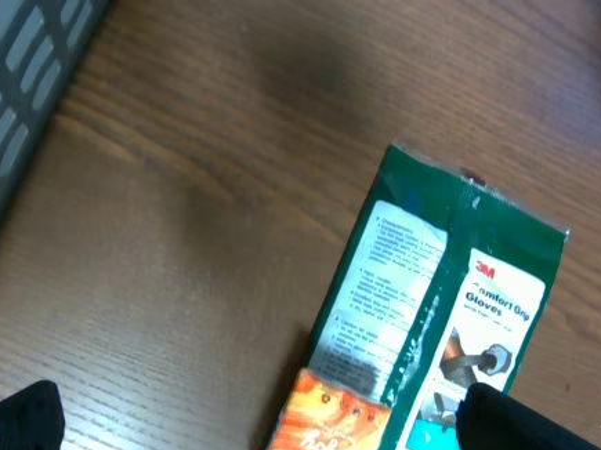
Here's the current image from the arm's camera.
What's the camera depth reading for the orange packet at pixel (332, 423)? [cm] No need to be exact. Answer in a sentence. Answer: The camera depth at the orange packet at pixel (332, 423) is 23cm.
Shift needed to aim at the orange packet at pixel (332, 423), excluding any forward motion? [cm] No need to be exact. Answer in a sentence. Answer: The sideways and vertical offset from the gripper's axis to the orange packet at pixel (332, 423) is 4cm right and 11cm down.
